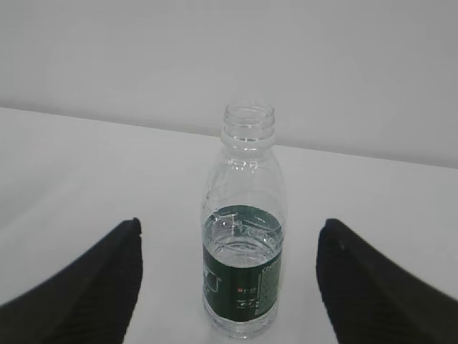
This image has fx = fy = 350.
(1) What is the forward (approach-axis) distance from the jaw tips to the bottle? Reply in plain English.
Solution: The bottle is 8.7 cm ahead.
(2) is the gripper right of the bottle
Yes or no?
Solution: No.
